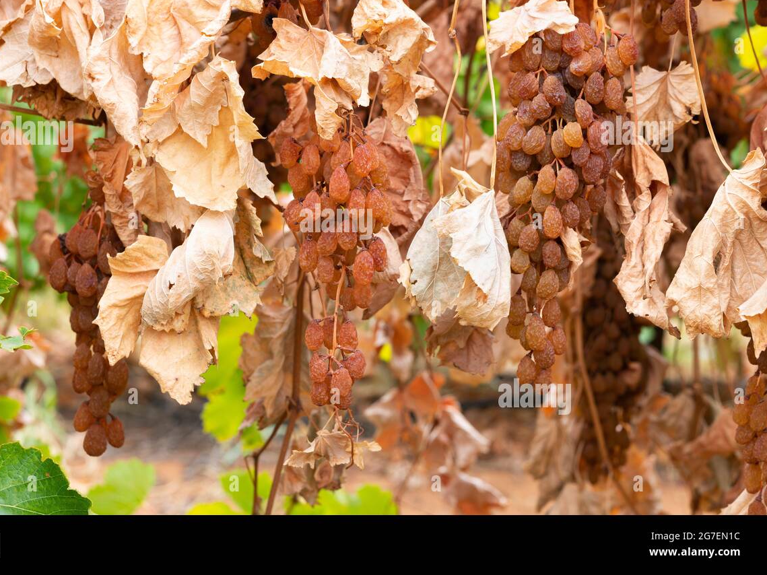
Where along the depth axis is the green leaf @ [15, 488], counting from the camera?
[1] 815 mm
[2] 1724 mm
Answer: 1
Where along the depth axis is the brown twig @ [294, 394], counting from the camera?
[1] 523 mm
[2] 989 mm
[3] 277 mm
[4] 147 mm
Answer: 2
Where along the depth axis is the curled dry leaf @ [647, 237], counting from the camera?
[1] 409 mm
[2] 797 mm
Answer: 2
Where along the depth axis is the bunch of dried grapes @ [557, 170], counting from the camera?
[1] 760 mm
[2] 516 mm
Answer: 1
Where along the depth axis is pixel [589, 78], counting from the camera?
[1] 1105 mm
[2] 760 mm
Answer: 2
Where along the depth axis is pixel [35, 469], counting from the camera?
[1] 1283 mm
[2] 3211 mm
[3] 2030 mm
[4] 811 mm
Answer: 4
